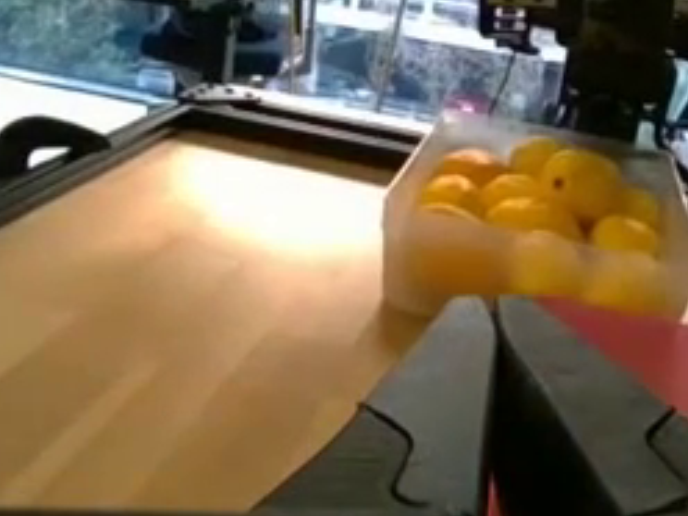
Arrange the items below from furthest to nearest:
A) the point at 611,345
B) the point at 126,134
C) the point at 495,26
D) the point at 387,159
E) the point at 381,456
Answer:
the point at 387,159 > the point at 126,134 > the point at 495,26 > the point at 611,345 > the point at 381,456

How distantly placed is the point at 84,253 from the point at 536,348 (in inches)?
19.88

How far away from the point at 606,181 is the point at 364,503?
22.82 inches

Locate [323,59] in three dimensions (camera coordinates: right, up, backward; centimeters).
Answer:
(-8.0, 79.4, -355.2)

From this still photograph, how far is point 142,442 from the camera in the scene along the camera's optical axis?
40.2 centimetres

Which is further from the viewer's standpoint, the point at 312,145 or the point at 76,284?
the point at 312,145

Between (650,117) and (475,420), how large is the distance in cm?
71.3

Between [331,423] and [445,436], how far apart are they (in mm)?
366

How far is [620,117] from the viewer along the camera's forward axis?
2.326 feet

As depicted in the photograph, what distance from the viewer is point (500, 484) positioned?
0.092 metres

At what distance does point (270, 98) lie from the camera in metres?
0.896

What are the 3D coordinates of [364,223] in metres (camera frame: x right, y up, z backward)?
(0.016, 0.026, -0.664)

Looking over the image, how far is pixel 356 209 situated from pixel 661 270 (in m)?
0.262

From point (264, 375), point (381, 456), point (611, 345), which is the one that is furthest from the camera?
point (264, 375)

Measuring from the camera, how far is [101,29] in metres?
3.777

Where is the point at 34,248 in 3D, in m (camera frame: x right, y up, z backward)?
(-0.187, 0.007, -0.563)

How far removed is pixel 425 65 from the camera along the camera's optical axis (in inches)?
131.68

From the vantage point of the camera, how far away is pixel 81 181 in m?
0.663

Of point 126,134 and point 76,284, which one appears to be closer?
point 76,284

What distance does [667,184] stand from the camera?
2.134 feet

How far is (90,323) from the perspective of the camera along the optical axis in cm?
48.8

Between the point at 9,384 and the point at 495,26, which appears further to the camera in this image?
the point at 495,26

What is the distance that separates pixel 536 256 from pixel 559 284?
2.0 cm
